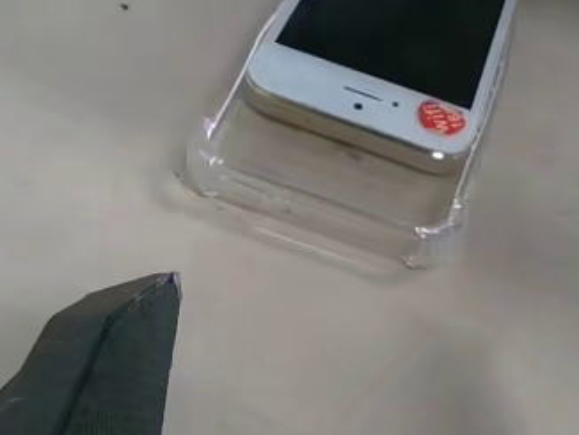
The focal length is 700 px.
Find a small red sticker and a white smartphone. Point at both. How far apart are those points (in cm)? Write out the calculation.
Small red sticker: pixel (443, 119), depth ≈ 15.0 cm
White smartphone: pixel (380, 57), depth ≈ 15.8 cm
Gap across the image ≈ 2.0 cm
Depth gap = 15.8 - 15.0 = 0.8 cm
Distance = √(gap across the image² + depth gap²) = √(2.0² + 0.8²) = 2.2 cm
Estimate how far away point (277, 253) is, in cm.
13.9
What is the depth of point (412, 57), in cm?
16.0
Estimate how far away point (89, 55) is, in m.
0.156
